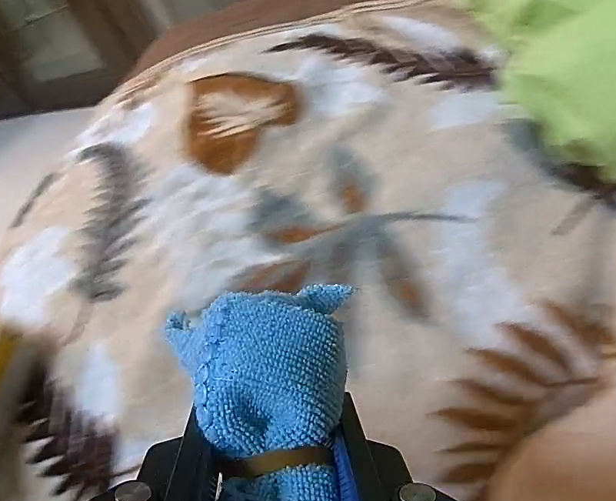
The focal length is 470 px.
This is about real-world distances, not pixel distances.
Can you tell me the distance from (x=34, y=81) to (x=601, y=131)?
2.03m

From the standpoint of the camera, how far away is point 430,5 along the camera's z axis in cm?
37.8

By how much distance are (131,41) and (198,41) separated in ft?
3.12

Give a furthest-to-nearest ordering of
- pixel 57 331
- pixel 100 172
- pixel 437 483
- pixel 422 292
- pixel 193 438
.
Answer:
pixel 100 172 > pixel 57 331 > pixel 422 292 > pixel 437 483 > pixel 193 438

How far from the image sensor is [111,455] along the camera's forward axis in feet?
0.80

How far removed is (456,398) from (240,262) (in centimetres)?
15.6

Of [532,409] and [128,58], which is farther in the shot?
[128,58]

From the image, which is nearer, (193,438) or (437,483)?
(193,438)

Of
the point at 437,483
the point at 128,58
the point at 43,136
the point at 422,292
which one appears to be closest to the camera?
the point at 437,483

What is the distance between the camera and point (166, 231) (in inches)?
13.26

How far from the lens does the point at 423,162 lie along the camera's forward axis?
1.017ft

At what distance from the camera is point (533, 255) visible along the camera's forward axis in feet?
0.80

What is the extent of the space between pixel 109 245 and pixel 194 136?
11.8 centimetres

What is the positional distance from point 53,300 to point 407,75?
343 millimetres

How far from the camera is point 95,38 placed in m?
1.31

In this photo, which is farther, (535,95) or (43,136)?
(43,136)

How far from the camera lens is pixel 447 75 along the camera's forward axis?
0.36 meters

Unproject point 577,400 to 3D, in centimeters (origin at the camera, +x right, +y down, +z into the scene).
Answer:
(13.4, 7.0, 19.8)

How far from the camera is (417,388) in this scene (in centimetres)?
22.7

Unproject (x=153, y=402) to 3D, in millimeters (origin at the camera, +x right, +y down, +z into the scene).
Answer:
(-91, 88, 258)

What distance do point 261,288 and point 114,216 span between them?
0.17m

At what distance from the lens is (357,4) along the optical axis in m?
0.44

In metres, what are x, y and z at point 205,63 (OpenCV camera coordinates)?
(-0.104, -0.199, 0.464)
